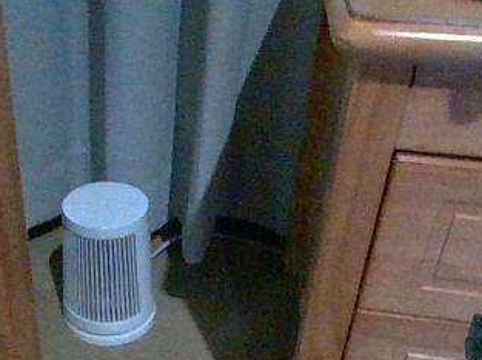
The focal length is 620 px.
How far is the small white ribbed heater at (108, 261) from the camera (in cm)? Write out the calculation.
Actual span ≈ 22.1 cm
Endpoints: (108, 182), (108, 345)
Apparent span = 345 − 182 = 163 px
Distance = focal length × actual span / apparent span = 620 × 22.1 / 163 = 84.1 cm
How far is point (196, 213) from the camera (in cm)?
88.3
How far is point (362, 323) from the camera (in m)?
0.522
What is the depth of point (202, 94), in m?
0.798
